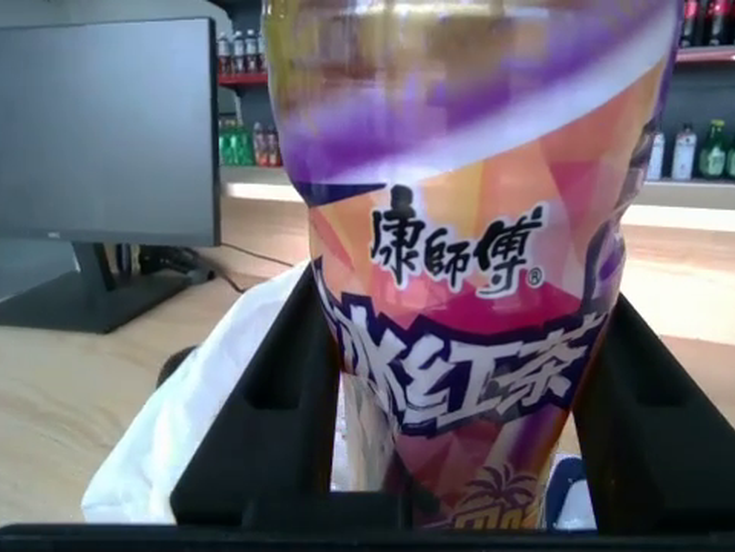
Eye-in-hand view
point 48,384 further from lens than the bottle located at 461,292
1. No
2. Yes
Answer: 2
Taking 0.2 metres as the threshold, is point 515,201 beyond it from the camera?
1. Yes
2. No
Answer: 2
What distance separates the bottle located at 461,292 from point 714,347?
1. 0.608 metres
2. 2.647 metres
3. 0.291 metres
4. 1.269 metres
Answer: 1
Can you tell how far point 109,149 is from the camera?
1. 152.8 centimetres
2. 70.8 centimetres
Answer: 2
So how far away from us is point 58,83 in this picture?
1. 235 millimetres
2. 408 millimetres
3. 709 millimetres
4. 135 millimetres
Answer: 3
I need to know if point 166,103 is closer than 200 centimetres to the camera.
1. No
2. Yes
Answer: 2
